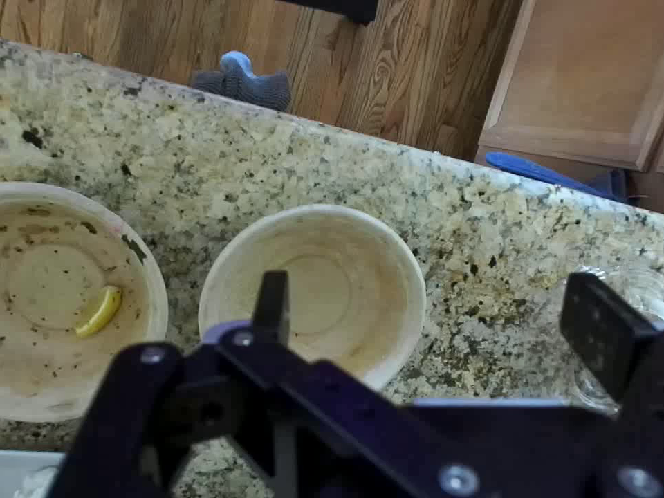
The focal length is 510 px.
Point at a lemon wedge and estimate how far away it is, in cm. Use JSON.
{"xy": [101, 308], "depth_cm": 45.8}
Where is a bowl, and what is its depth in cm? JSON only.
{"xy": [12, 254], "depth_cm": 45.3}
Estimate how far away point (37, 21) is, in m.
1.212
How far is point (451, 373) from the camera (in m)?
0.574
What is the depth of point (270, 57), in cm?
135.9
